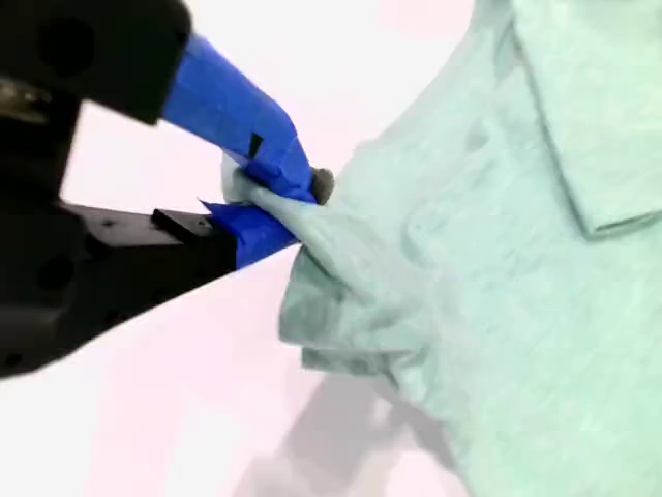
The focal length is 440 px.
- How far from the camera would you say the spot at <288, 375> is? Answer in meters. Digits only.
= 0.178
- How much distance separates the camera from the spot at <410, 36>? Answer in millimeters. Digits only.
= 208
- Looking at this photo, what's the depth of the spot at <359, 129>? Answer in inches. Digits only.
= 8.1
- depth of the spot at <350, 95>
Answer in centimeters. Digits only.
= 22.1
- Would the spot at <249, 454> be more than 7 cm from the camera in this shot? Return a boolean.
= true
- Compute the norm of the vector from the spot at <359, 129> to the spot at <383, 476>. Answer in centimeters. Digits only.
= 15.2
